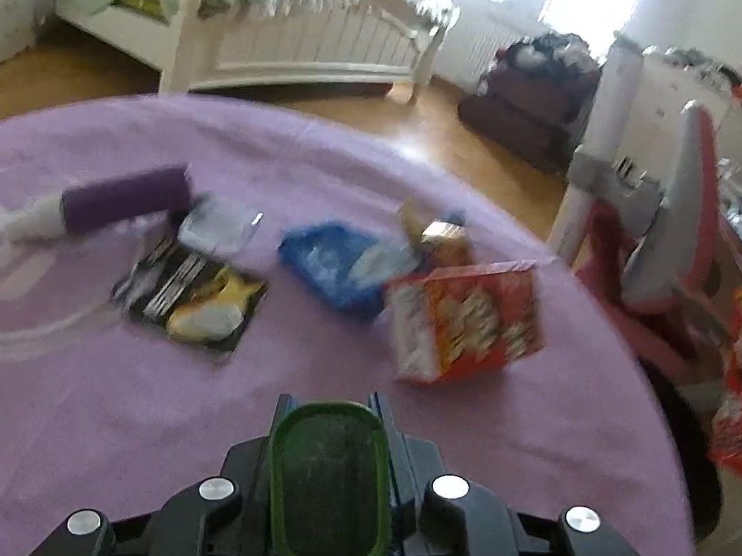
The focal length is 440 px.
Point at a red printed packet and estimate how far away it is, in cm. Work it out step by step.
Position in the image: (462, 321)
Edges: (457, 267), (475, 373)
Span in pixels = √((475 - 457)² + (373 - 267)²) = 108 px
Real span ≈ 5.0 cm
Distance = focal length · real span / span in pixels = 440 · 5.0 / 108 = 20.4 cm
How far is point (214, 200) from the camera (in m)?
0.259
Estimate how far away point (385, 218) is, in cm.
30.5
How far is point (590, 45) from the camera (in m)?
2.474
